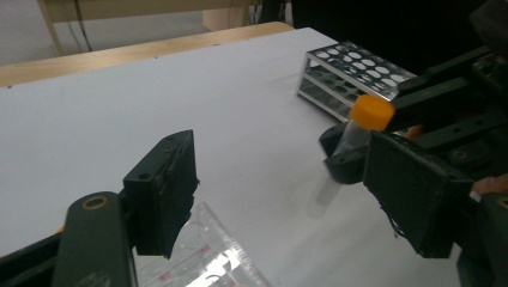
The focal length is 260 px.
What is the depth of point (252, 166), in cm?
29.6
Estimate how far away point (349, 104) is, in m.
0.342
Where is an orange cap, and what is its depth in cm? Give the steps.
Location: (373, 110)
Edges: (355, 104), (388, 121)
Apparent size = √((388 - 355)² + (121 - 104)²) = 37 px
Real size ≈ 1.9 cm
Distance from the camera = focal length × real size / apparent size = 260 × 1.9 / 37 = 13.4 cm
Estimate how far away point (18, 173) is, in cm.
24.9
